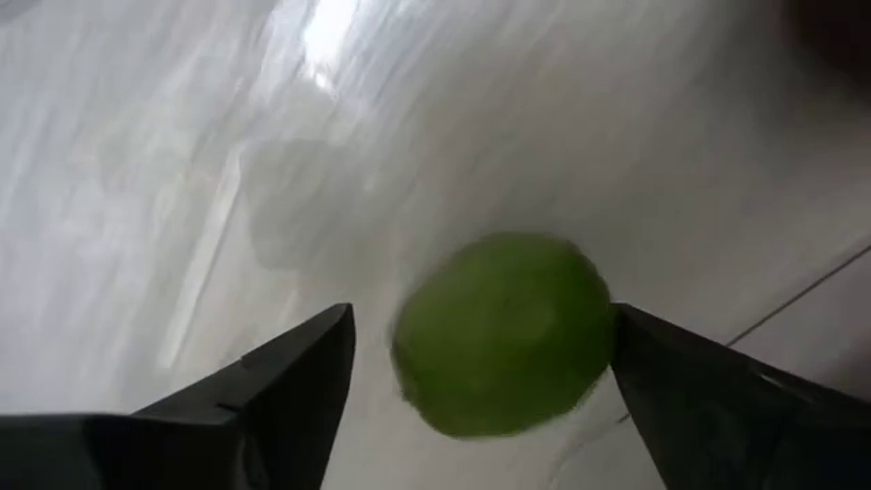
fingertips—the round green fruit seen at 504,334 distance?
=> The straight-line distance between the gripper tips and the round green fruit seen at 504,334 is 0.007 m.
